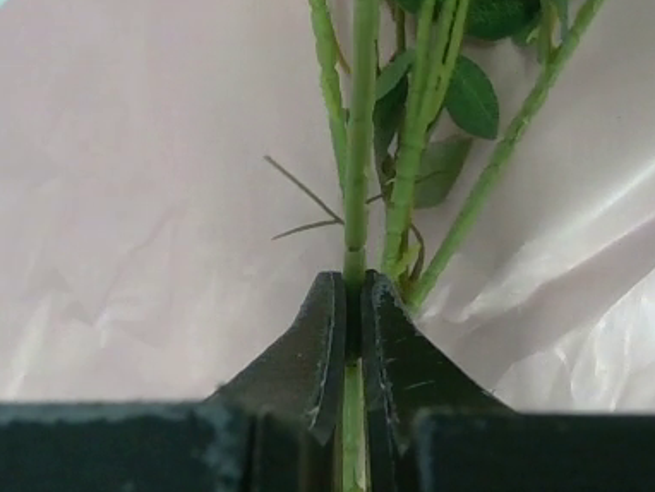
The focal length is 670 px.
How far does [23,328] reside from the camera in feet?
1.07

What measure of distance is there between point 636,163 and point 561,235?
0.03 m

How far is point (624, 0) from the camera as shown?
0.695ft

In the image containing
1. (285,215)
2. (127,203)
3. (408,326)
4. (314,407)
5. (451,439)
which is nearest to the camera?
(451,439)

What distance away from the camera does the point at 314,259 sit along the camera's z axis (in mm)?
263

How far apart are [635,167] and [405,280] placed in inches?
3.30

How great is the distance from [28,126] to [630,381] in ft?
0.96

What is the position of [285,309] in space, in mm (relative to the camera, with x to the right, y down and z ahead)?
(-16, 25, 268)

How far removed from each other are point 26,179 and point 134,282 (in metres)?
0.08

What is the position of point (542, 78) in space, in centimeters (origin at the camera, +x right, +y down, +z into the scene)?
(6.4, -5.0, 19.6)

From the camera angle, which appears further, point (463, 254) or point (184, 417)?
point (463, 254)

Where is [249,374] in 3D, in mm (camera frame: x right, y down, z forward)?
(-10, 17, 92)

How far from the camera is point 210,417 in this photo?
0.115 ft

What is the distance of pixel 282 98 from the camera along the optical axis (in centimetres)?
27.3

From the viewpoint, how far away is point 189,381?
0.943 ft

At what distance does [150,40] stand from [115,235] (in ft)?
0.30

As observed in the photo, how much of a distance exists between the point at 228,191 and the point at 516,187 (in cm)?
12.0

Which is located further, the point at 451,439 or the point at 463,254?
the point at 463,254

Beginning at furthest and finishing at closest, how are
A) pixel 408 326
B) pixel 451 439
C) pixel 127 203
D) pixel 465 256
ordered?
pixel 127 203 → pixel 465 256 → pixel 408 326 → pixel 451 439

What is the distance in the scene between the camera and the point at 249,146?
0.915 ft

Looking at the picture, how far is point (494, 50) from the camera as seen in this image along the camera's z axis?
22.6cm

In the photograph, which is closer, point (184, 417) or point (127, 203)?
point (184, 417)

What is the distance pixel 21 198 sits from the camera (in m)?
0.33
